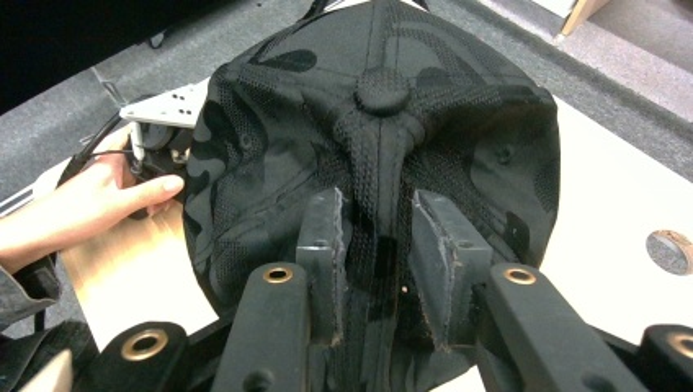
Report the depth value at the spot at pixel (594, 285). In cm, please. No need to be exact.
~35cm

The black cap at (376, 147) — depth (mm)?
~111mm

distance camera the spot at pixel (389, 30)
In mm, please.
~135mm

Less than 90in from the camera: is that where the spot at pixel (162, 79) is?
Yes

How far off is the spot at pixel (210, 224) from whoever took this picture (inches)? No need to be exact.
~6in

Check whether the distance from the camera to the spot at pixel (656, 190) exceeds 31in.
No

